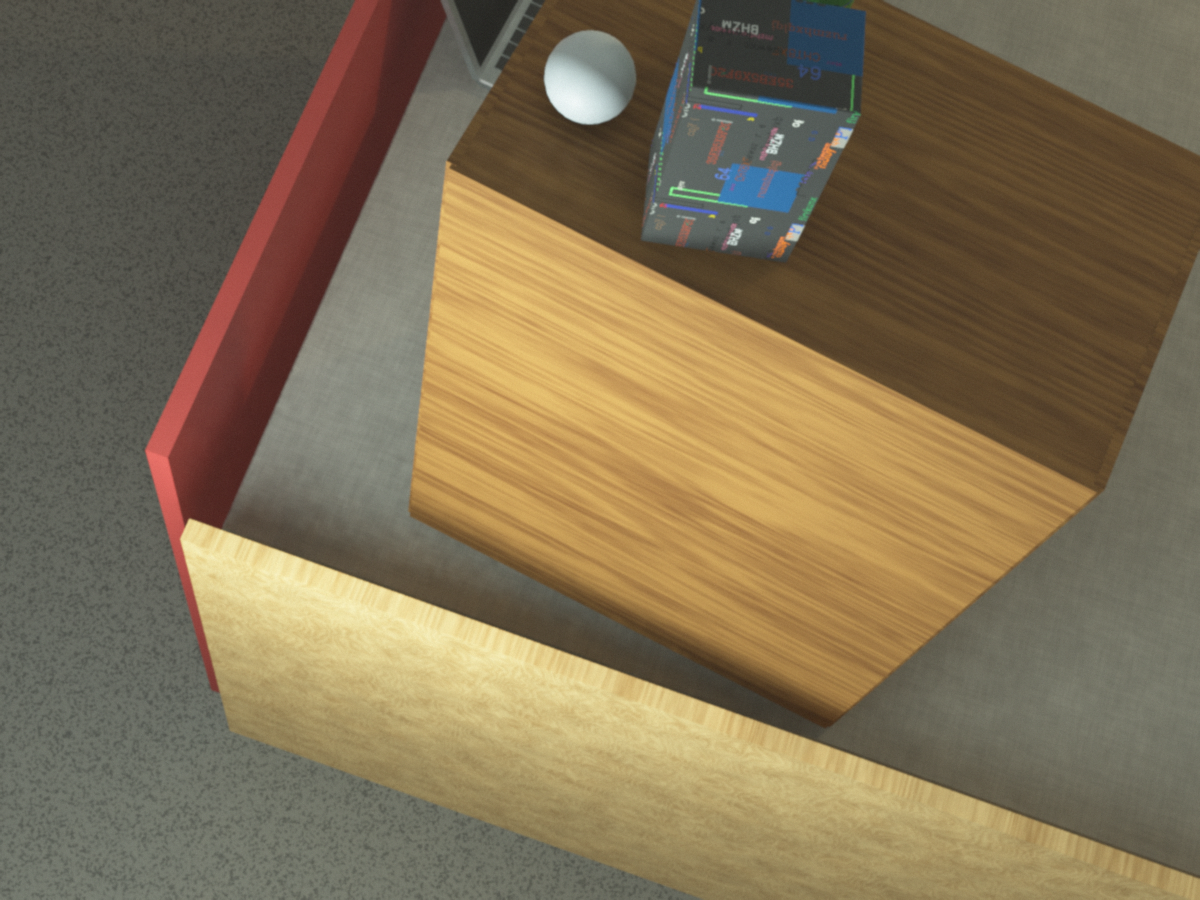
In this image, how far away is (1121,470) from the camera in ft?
6.035

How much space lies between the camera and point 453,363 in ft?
4.469

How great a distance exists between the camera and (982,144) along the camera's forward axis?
117.0cm

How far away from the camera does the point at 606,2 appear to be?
1.171 metres

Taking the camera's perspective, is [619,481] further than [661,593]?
No

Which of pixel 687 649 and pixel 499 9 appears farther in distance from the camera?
pixel 499 9

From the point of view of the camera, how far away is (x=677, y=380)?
47.88 inches

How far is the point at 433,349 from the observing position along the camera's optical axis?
1357 mm

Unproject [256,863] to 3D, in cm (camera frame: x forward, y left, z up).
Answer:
(223.6, 42.8, -51.5)

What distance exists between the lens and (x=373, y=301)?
1.795m

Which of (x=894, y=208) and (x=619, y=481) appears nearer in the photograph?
(x=894, y=208)

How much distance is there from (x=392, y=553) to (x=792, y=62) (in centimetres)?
85.5

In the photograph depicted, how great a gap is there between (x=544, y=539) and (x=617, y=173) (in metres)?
0.544

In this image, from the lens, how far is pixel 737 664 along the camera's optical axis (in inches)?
65.15

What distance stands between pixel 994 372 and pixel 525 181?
1.029ft

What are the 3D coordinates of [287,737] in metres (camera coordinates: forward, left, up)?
(2.212, 0.385, -0.354)

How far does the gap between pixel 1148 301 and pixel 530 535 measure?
2.119 ft
